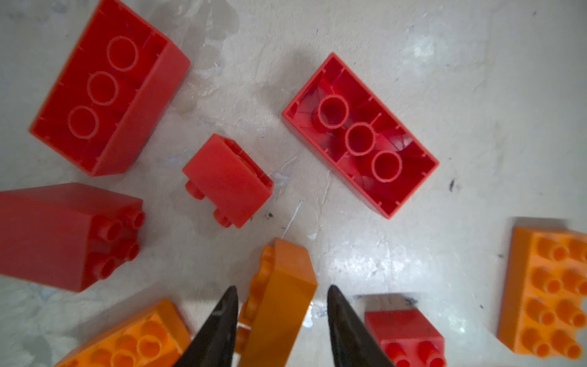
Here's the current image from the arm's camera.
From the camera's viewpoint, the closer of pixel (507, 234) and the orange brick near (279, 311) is the orange brick near (279, 311).
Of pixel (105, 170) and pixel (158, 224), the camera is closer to pixel (105, 170).
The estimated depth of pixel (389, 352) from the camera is 99 millimetres.
